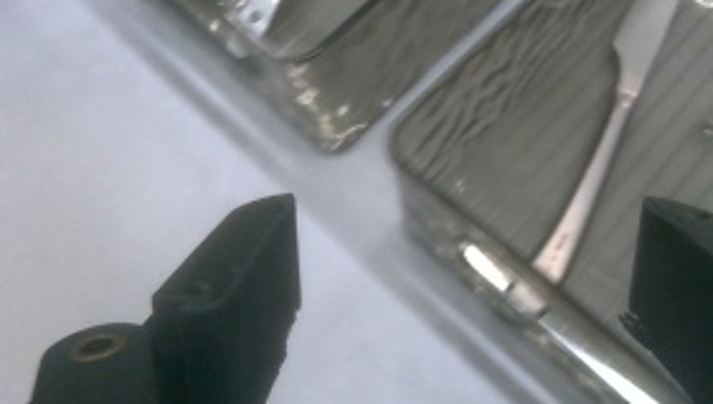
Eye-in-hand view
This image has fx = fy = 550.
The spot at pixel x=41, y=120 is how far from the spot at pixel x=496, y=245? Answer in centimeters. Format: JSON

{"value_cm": 23.0}

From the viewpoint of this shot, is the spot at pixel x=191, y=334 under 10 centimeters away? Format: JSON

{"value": true}

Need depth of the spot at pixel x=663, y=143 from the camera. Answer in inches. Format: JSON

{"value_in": 9.3}

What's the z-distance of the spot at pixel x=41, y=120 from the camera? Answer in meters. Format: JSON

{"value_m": 0.277}

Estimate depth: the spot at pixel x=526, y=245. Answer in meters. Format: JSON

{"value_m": 0.227}

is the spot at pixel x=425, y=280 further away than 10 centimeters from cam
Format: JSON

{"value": true}

